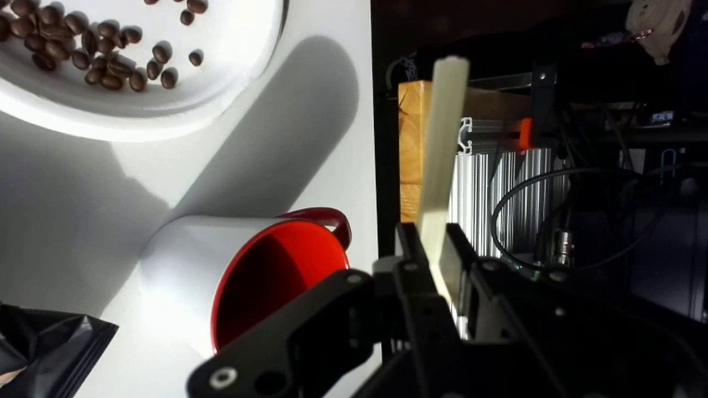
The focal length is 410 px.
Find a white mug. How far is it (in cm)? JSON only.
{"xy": [199, 256], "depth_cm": 20.8}
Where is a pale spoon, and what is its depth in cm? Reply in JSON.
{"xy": [445, 121], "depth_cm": 14.4}
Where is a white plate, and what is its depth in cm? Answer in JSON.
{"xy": [128, 124], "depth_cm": 22.3}
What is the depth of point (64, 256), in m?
0.224
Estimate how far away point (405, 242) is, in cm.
15.0
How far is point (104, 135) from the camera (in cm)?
21.7
